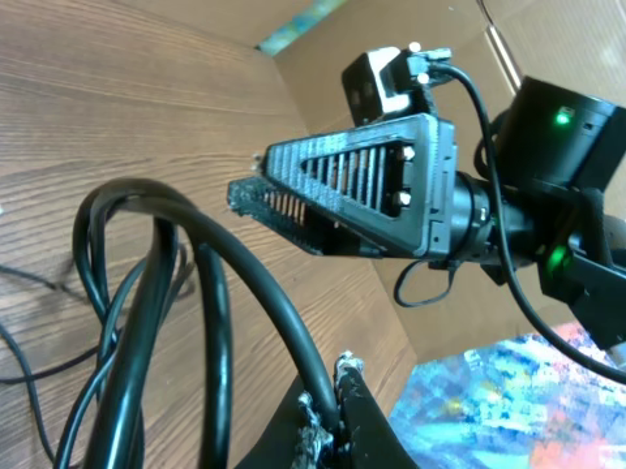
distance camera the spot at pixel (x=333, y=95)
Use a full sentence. In this image, the depth of the spot at pixel (x=333, y=95) is roughly 0.964 m.
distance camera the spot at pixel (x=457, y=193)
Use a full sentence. In this image, the depth of the spot at pixel (x=457, y=193) is roughly 0.242 m.
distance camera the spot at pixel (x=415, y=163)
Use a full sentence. In this image, the depth of the spot at pixel (x=415, y=163) is roughly 0.192 m.
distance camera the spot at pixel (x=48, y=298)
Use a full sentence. In this image, the depth of the spot at pixel (x=48, y=298) is roughly 0.398 m.
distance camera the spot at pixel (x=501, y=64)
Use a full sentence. In this image, the depth of the spot at pixel (x=501, y=64) is roughly 0.799 m.
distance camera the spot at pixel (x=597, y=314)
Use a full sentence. In this image, the depth of the spot at pixel (x=597, y=314) is roughly 0.251 m.
